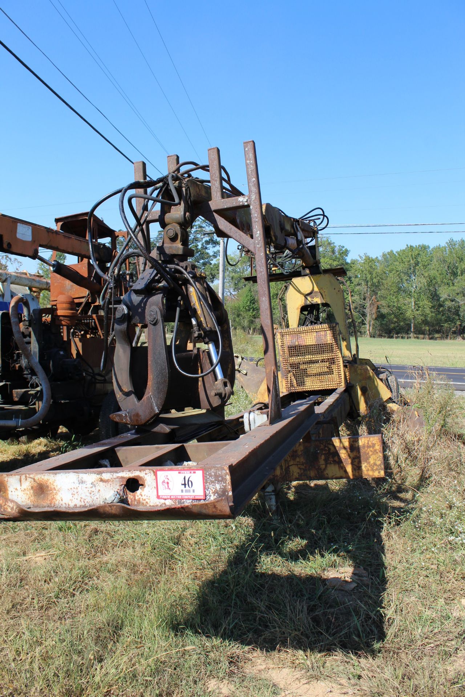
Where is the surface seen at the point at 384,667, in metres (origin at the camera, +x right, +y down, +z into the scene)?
(0.74, 1.56, 2.50)

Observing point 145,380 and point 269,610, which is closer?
point 269,610

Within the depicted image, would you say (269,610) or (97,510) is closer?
(97,510)

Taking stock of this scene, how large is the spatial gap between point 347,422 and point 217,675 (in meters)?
5.26

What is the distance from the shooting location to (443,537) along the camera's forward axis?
3734mm

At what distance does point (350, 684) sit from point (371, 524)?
5.94 feet

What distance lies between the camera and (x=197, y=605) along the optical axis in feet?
10.2

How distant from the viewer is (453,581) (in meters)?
3.25

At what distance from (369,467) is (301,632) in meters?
1.31

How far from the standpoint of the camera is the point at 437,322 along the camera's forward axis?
66438mm

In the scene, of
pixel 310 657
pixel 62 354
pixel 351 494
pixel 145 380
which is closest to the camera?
pixel 310 657

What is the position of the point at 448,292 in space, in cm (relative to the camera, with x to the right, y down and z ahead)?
(2916, -759, 6938)

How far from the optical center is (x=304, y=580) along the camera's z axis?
340cm

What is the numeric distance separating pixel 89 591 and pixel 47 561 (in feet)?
2.18

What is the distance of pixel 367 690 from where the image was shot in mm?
2367

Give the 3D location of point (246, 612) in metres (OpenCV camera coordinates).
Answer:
(0.08, 1.56, 3.04)

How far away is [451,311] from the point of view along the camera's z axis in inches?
2648

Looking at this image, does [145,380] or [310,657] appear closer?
[310,657]

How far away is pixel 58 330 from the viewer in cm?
695

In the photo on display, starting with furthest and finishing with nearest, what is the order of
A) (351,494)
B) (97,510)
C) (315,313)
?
(315,313)
(351,494)
(97,510)

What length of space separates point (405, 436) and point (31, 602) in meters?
3.83

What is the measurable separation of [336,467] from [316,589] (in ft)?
2.78

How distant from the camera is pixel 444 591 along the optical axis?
315cm
